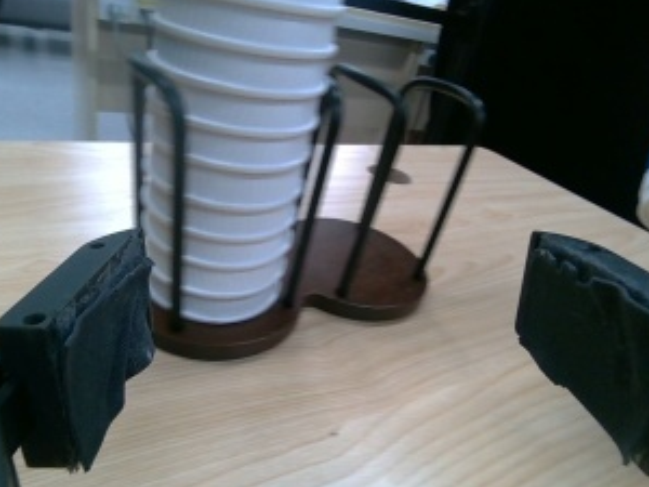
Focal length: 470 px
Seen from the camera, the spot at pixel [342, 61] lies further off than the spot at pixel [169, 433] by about 154.8 cm.
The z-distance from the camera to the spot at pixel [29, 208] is 30.1 cm.
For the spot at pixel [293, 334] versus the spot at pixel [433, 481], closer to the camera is the spot at pixel [433, 481].
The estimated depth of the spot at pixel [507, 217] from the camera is 49.1 cm.
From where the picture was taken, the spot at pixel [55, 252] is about 27.0 cm away.
